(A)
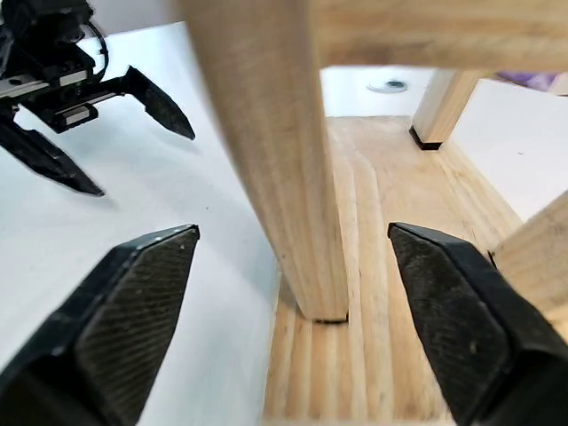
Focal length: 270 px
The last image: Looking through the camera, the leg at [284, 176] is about 75 millimeters away.
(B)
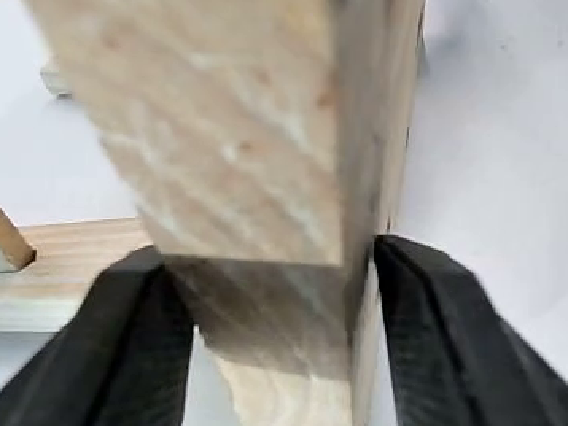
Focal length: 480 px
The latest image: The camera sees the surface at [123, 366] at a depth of 63 millimeters.
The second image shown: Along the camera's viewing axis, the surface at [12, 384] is 62 millimeters out.
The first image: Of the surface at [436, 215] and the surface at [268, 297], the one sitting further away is the surface at [436, 215].
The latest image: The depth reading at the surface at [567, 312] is 148 millimeters.
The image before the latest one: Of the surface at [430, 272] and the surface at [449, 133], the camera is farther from the surface at [449, 133].
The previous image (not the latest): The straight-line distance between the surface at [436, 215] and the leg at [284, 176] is 156 millimeters.
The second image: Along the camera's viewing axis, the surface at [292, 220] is 64 millimeters out.
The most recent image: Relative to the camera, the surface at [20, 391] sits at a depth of 60 millimeters.
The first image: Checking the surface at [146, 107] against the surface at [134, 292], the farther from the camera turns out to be the surface at [146, 107].
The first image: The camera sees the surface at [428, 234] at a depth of 78 millimeters.
